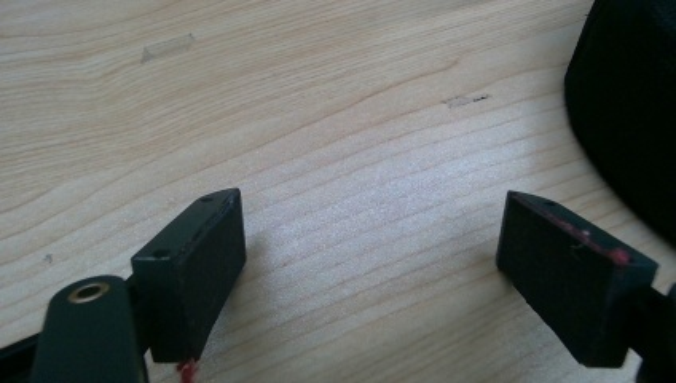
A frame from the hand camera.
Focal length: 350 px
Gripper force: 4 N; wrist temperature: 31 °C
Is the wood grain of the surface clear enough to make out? Yes, the grain is visible.
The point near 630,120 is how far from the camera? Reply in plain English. It's about 11 centimeters away.
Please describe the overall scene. Two dark gripper fingers, with some red marks on them, reach in from the bottom of the view over a light wooden surface. Nothing is held between them. Part of a black object with a curved edge shows at the upper right, and there are a few small marks on the wood.
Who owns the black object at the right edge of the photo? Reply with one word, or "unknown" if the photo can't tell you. Unknown
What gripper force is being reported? 4 N
